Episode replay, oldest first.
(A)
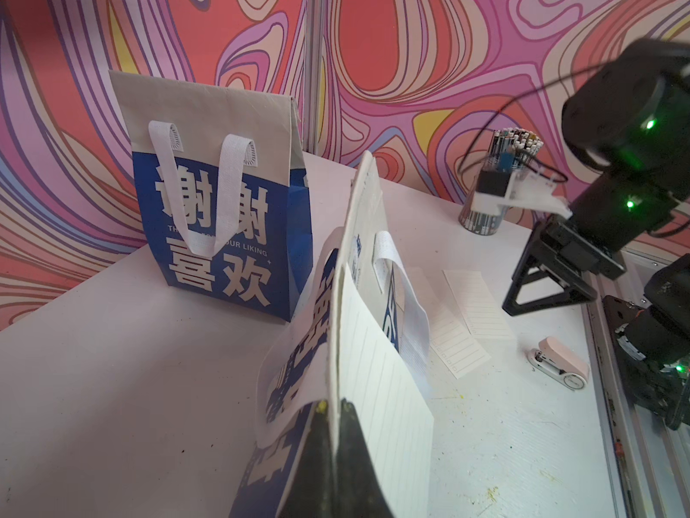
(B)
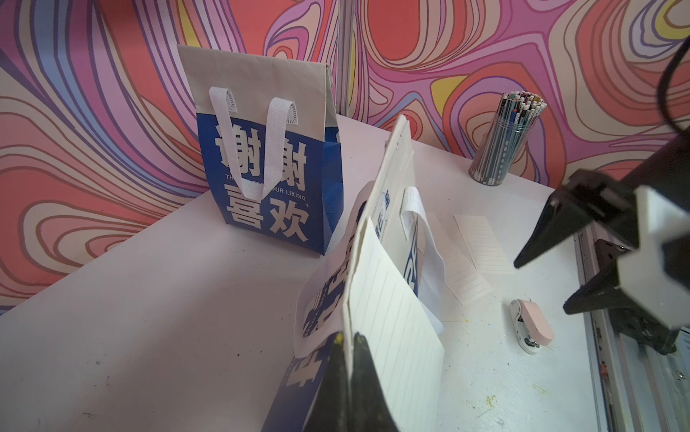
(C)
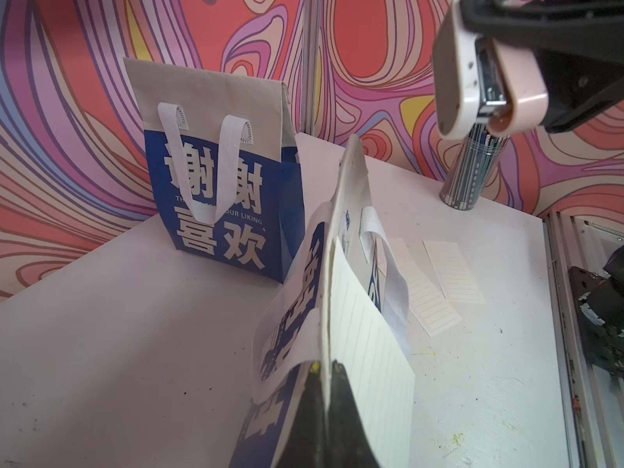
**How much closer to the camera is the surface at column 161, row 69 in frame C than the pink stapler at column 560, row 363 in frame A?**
10.9cm.

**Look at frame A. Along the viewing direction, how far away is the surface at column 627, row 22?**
50.0cm.

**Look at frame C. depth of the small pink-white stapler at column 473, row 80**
11.3cm.

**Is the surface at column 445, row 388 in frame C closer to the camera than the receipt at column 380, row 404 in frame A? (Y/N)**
N.

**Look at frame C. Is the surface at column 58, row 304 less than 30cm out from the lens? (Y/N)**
N.

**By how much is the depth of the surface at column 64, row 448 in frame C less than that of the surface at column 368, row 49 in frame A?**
40.8cm.

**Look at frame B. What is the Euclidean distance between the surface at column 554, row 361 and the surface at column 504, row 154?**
39.5cm.

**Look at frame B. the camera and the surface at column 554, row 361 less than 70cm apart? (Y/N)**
Y.

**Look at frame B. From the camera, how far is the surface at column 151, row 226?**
44.3cm.

